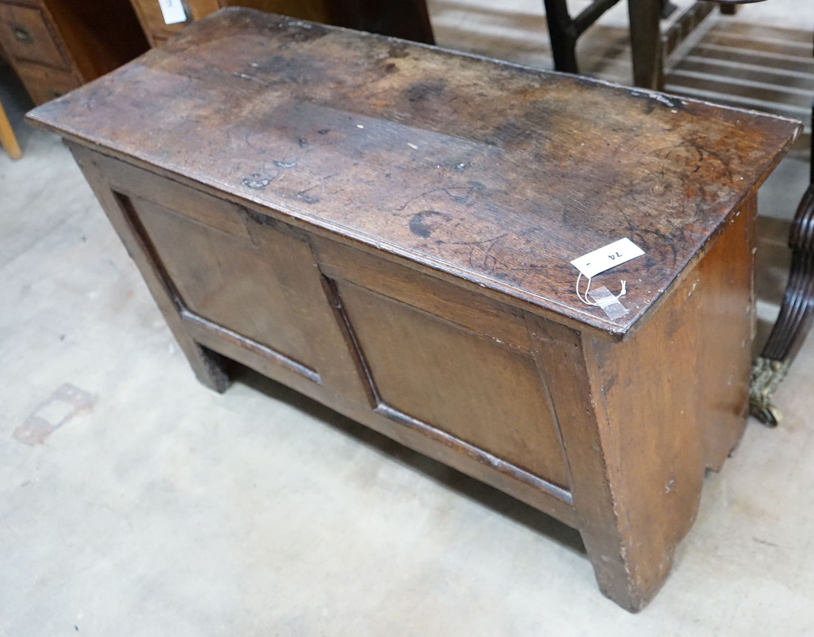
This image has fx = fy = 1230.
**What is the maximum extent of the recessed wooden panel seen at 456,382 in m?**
0.38 m

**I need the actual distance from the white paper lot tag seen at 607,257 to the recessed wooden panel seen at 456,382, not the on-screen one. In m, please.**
0.32 m

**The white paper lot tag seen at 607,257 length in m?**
0.07 m

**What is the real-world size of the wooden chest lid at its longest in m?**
0.88 m

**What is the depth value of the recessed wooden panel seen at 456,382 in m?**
1.57 m

